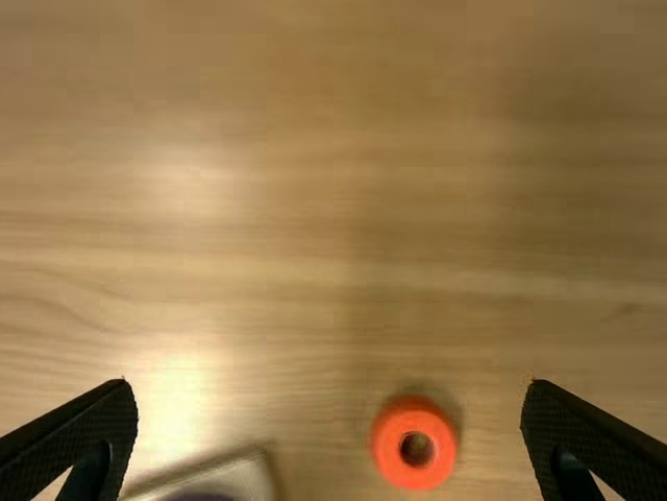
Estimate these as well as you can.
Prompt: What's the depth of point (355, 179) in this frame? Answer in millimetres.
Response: Looks like 227mm.

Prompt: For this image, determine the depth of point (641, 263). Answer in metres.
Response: Roughly 0.217m from the viewpoint.

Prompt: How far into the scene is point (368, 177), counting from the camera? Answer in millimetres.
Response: Somewhere near 227mm.

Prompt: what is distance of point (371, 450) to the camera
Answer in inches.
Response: Approximately 8.1in.

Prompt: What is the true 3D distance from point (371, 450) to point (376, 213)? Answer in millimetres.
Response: Estimated: 125mm.

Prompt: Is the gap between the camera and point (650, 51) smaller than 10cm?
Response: No

